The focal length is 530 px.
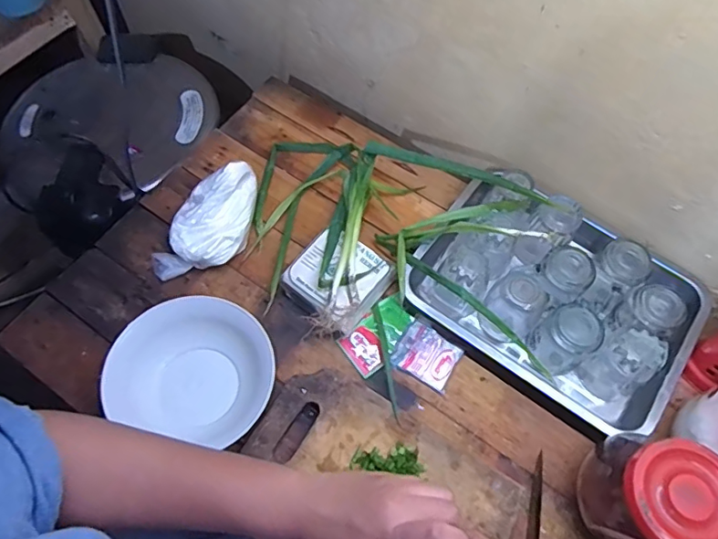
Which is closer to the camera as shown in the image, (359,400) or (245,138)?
(359,400)

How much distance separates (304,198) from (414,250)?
19.0 cm

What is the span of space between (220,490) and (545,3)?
1.887 feet

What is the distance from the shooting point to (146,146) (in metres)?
0.893

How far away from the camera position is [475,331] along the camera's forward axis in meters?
0.717

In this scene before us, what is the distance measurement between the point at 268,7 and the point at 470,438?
2.461 feet

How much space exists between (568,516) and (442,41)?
1.978 feet

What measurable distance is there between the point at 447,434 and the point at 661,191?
15.51 inches

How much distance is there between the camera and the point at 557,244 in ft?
2.207

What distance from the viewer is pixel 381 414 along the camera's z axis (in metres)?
0.638

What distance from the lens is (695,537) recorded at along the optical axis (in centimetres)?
48.5

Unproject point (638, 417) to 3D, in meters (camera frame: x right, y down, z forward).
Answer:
(0.336, 0.178, 0.644)

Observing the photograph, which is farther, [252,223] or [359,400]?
[252,223]

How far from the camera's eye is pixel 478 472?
610 millimetres

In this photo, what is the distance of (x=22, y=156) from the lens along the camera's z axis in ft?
2.892

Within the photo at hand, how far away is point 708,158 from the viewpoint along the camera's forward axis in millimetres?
583

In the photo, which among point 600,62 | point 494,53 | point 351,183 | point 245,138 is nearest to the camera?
point 600,62

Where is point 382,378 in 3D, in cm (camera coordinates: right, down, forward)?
(2.9, 13.8, 66.9)

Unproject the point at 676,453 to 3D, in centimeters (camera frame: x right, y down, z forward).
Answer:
(30.1, 17.4, 50.8)

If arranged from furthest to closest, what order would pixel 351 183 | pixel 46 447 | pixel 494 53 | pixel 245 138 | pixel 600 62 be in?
pixel 245 138
pixel 351 183
pixel 494 53
pixel 600 62
pixel 46 447

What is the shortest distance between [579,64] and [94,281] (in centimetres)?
67.0

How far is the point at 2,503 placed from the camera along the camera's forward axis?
0.314 metres

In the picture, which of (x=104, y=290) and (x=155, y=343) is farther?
(x=104, y=290)
